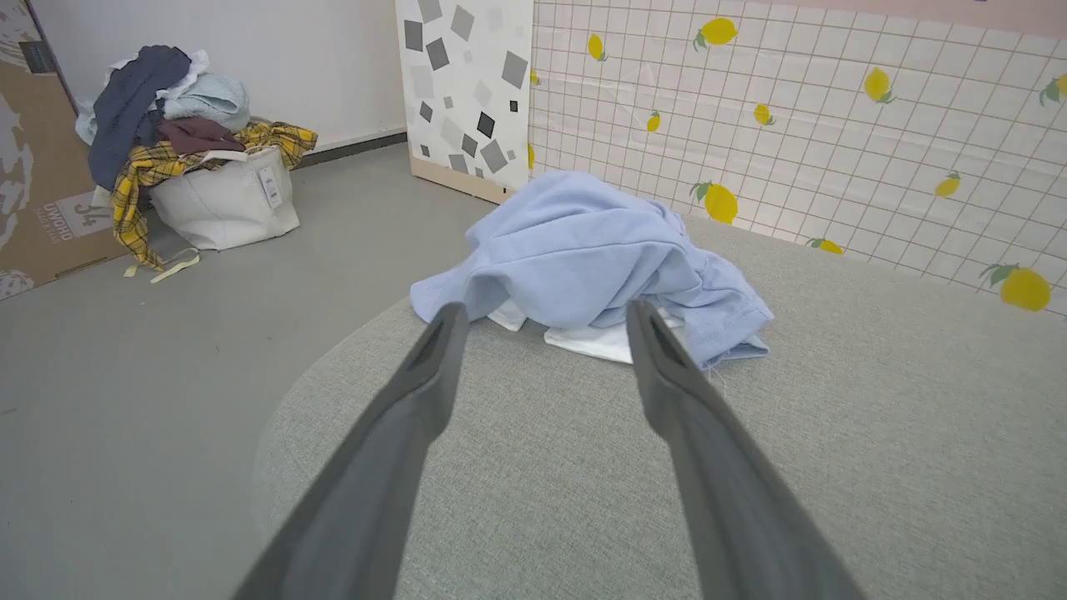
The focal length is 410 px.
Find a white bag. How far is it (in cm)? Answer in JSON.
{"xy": [228, 202], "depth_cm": 101.9}
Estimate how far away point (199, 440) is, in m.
0.636
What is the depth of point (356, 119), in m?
1.715
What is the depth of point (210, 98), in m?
0.950
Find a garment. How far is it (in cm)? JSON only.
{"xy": [583, 253], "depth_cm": 26.9}
